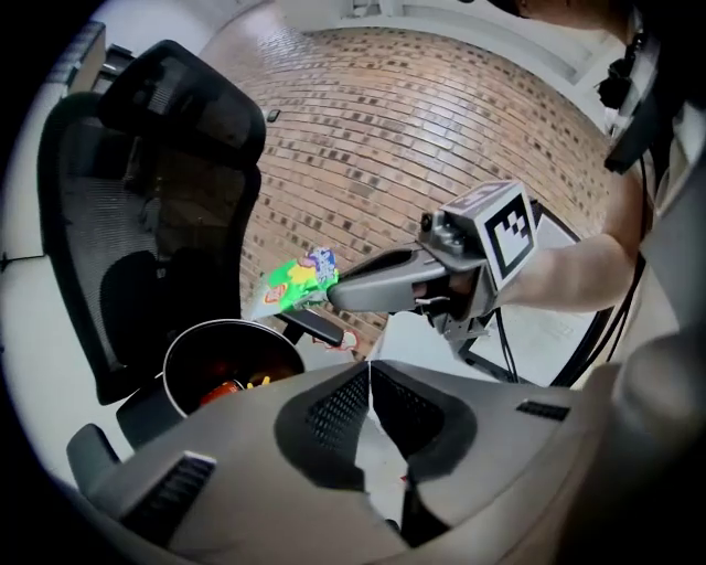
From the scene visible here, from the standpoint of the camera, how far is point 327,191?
2.461 ft

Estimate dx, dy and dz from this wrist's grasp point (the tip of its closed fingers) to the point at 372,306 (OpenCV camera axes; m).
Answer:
(-0.003, -0.032, 0.012)

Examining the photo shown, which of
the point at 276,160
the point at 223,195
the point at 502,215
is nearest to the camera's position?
the point at 502,215

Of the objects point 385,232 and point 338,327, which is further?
point 385,232

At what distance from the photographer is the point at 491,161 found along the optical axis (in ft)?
1.810

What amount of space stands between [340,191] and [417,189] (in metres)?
0.354

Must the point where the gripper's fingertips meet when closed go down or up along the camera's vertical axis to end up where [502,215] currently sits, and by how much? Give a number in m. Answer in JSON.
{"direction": "up", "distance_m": 0.095}

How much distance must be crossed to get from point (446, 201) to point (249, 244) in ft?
3.601

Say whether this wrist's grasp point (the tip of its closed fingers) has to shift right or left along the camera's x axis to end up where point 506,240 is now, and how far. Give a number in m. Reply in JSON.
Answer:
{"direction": "right", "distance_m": 0.091}

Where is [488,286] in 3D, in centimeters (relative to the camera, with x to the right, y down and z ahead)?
(9.2, 0.7, 10.9)

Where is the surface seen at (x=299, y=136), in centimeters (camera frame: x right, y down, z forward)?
(-36.5, -78.4, 73.0)

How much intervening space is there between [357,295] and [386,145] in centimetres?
82.5

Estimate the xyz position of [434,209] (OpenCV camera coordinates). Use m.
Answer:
(0.295, -0.290, 0.657)

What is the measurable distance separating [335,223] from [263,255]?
0.496 metres

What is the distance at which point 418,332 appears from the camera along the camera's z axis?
0.478 meters

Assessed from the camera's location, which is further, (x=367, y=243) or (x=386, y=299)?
(x=367, y=243)

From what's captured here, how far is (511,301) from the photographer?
0.473 feet

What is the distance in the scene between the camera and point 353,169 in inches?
27.76

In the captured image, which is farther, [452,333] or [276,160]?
[276,160]

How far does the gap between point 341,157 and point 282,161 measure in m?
0.361

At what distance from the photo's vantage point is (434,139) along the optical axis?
0.598 m

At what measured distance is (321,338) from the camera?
0.451 meters

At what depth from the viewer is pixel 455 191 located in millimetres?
621

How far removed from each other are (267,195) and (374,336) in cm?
98.1

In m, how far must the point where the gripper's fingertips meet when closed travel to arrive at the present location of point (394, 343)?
0.289

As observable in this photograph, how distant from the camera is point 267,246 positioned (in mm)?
875

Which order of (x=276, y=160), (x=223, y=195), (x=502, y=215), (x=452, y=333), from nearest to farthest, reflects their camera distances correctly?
1. (x=502, y=215)
2. (x=452, y=333)
3. (x=223, y=195)
4. (x=276, y=160)
